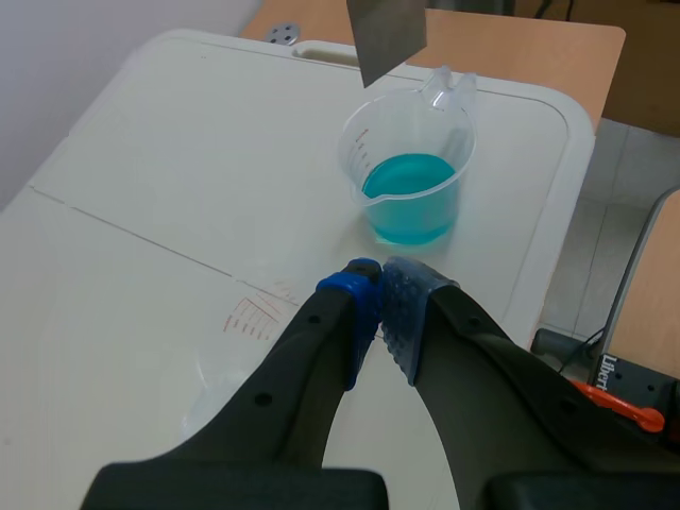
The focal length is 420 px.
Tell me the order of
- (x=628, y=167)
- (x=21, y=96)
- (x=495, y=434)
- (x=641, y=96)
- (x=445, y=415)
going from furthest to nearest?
1. (x=628, y=167)
2. (x=641, y=96)
3. (x=21, y=96)
4. (x=445, y=415)
5. (x=495, y=434)

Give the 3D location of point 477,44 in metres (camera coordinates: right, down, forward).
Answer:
(0.221, -0.361, 0.682)

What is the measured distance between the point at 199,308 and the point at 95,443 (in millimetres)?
132

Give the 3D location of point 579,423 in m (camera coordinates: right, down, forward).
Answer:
(0.037, 0.025, 0.065)

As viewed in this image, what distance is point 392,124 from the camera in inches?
12.96

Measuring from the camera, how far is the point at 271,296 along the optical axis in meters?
0.353

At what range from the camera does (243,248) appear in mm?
383

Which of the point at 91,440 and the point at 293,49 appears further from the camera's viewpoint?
the point at 293,49

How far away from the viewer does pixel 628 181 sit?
1.016 metres

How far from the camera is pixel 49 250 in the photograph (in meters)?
0.434

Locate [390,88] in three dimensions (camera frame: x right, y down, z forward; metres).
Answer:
(0.048, -0.180, 0.428)

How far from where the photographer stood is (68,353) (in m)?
0.374

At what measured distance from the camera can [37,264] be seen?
430 millimetres

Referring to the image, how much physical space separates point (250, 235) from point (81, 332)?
179 millimetres

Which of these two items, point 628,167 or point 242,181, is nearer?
point 242,181

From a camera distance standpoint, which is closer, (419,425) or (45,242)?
(419,425)

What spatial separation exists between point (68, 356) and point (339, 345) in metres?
0.374

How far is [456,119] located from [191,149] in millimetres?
290

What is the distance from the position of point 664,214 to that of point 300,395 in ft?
2.363

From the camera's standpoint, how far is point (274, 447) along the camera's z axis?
0.203 ft

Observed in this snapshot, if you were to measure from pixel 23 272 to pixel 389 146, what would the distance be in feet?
1.290

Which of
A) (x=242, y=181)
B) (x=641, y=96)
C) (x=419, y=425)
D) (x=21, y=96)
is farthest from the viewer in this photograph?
(x=641, y=96)

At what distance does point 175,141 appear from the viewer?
465 millimetres
